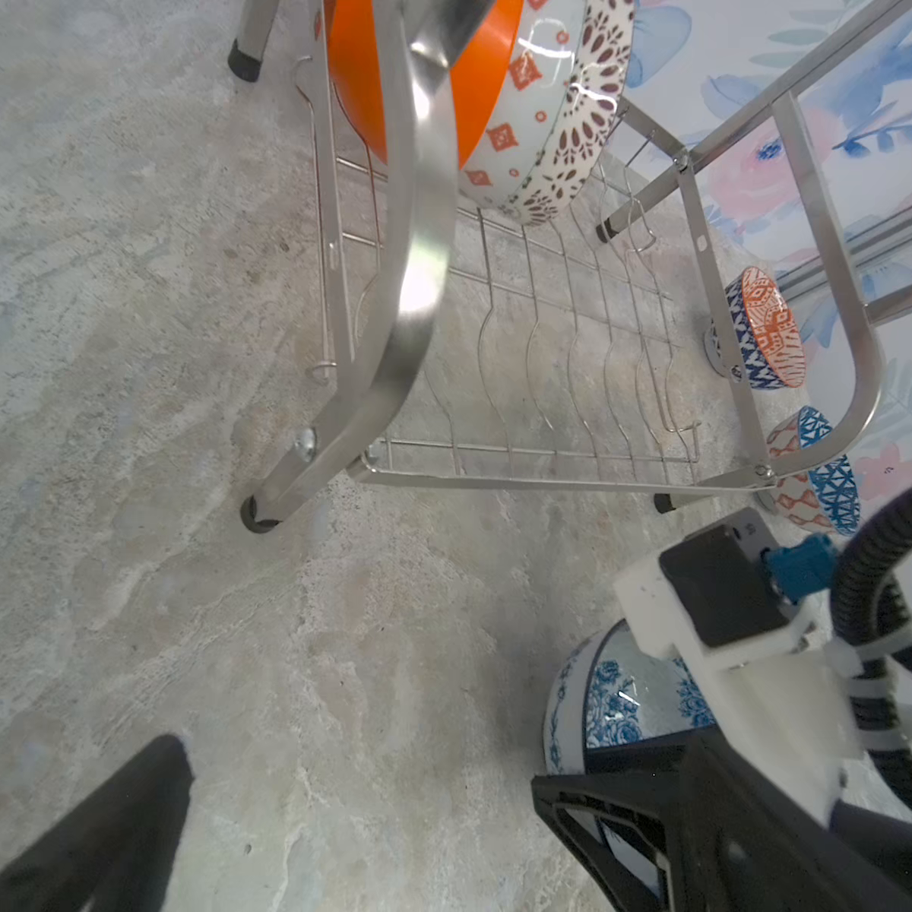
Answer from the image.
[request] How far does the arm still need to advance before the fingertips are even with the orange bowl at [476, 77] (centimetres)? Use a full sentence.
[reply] Along where the gripper points, the separation between its tips and the orange bowl at [476, 77] is 17.2 centimetres.
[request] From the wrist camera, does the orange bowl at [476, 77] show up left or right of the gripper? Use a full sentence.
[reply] In the photo, the orange bowl at [476, 77] is found to the right of the gripper.
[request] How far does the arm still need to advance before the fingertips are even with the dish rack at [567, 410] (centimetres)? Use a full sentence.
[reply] The remaining forward travel before the fingers are even with the dish rack at [567, 410] is 27.9 centimetres.
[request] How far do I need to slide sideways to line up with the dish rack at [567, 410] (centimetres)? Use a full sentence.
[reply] To be in line with the dish rack at [567, 410], the fingertips should slide 9.6 centimetres to the right.
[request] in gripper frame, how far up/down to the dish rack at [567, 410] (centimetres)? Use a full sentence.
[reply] The TCP, moving up or down in the gripper's own frame to center on the dish rack at [567, 410], needs to go 4.1 centimetres down.
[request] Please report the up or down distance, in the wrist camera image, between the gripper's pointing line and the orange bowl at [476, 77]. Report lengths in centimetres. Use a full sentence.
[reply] To bring the jaws onto the orange bowl at [476, 77] vertically in the wrist view, the gripper should travel 12.4 centimetres up.
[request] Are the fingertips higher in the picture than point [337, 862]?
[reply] Yes.
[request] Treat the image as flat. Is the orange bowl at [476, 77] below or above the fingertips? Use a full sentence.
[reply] The orange bowl at [476, 77] appears above the fingertips in the image.
